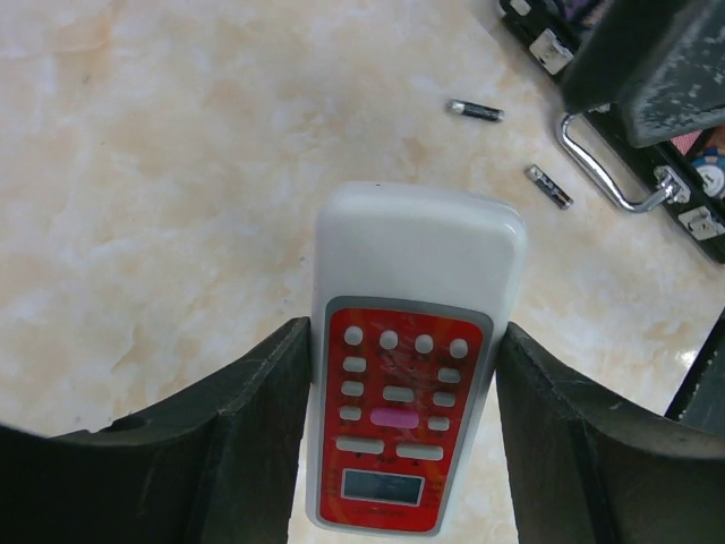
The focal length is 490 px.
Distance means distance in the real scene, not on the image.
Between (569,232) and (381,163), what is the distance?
155 millimetres

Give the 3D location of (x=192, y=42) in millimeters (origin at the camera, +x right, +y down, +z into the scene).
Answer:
(-106, -144, 314)

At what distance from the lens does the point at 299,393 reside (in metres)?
0.127

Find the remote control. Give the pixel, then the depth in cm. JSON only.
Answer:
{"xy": [408, 353], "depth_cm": 13.1}

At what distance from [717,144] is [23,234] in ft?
1.586

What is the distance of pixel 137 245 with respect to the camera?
0.937 ft

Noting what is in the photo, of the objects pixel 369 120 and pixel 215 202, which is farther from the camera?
pixel 369 120

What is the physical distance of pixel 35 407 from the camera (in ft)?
0.853

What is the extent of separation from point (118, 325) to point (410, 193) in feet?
0.718

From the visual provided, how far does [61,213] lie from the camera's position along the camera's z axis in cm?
27.9

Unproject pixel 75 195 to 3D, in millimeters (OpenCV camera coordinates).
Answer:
(-158, -42, 282)

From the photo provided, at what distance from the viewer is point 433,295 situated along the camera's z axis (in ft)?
0.403

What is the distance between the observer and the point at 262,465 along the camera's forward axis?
9.4cm

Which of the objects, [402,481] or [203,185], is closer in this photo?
[402,481]

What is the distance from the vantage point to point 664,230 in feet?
1.275

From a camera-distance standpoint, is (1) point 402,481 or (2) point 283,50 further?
(2) point 283,50

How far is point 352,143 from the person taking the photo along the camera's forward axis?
330 mm

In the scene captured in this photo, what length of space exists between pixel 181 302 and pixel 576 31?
332 millimetres
